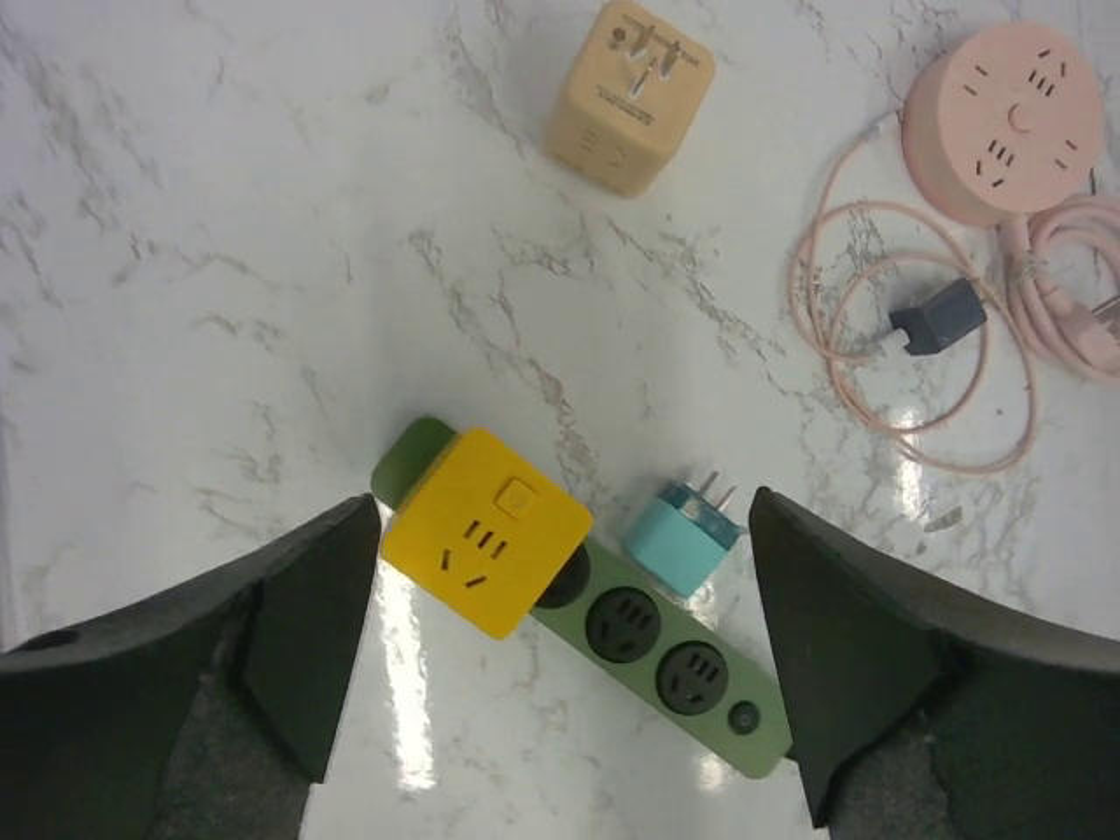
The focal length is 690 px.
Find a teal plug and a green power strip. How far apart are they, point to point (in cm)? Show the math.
Teal plug: at (683, 534), depth ≈ 33.3 cm
Green power strip: at (744, 727), depth ≈ 34.0 cm
Gap across the image ≈ 10.2 cm
Depth gap = 34.0 − 33.3 = 0.7 cm
Distance = √(gap across the image² + depth gap²) = √(10.2² + 0.7²) = 10.2 cm
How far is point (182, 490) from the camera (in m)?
0.32
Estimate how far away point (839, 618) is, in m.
0.10
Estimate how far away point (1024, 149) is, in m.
0.36
